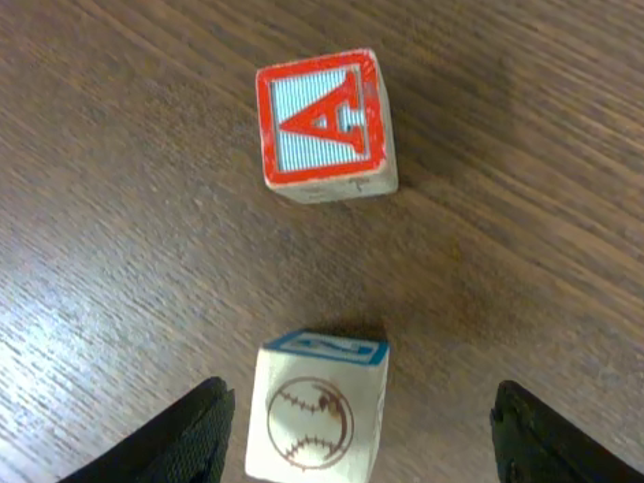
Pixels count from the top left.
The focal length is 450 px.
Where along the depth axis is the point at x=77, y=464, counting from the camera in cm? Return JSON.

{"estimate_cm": 15.3}

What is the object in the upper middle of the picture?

It is a toy alphabet block with a red letter A on its face.

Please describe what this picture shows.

The picture shows two toy blocks, one bearing a red letter A and the other a drawing of a baseball, on a brown wood-grain surface, with two dark gripper fingers at the bottom edge.

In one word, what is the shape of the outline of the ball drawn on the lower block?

Circle

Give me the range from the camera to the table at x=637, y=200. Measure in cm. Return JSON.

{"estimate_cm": 11.5}

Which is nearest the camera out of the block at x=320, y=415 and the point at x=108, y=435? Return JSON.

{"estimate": "block at x=320, y=415"}

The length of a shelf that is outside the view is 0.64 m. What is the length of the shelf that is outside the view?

0.64 m

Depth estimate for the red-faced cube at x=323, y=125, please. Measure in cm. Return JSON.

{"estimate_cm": 10.7}

